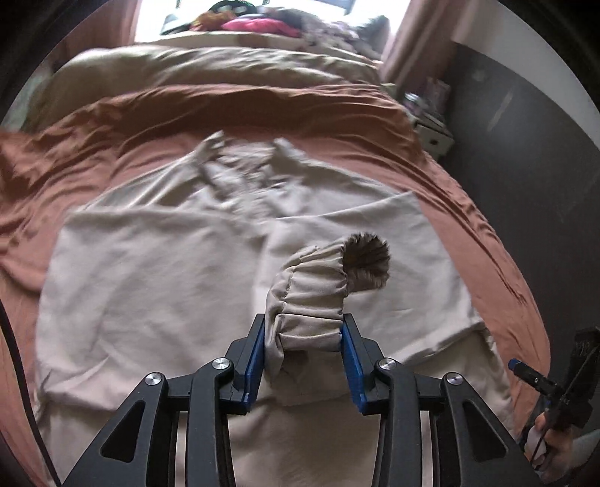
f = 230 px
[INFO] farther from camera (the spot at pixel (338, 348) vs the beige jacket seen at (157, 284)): beige jacket seen at (157, 284)
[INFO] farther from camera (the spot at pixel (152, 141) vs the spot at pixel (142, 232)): spot at pixel (152, 141)
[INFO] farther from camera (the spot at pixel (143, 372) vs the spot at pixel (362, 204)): spot at pixel (362, 204)
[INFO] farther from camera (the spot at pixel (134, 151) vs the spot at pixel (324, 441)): spot at pixel (134, 151)
